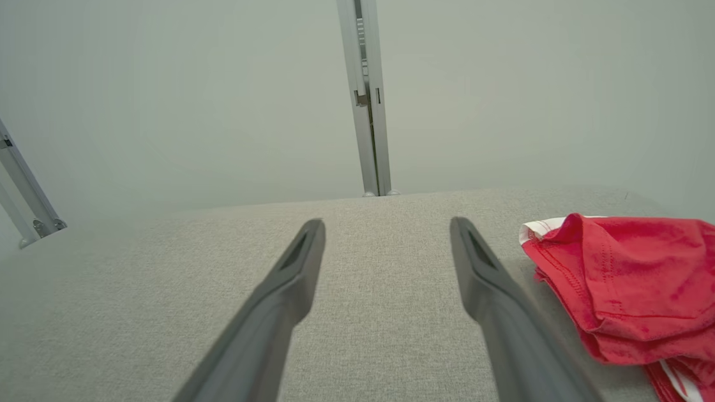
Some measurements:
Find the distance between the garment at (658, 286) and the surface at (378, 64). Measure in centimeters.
About 63.4 centimeters.
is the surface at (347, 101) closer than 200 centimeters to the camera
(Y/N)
Y.
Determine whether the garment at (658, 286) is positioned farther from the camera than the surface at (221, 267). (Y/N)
N.
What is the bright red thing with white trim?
It is a piece of folded fabric that looks like a garment.
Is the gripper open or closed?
It is open.
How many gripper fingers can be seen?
Two gripper fingers can be seen.
